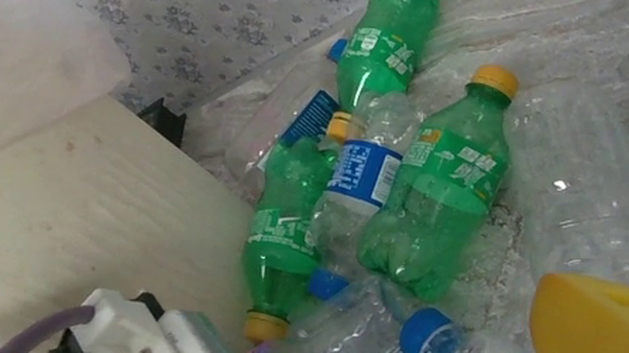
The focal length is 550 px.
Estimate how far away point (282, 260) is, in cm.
40.3
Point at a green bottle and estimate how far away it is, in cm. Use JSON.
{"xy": [456, 163], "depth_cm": 33.6}
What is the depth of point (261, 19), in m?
0.660
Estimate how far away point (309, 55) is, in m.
0.616
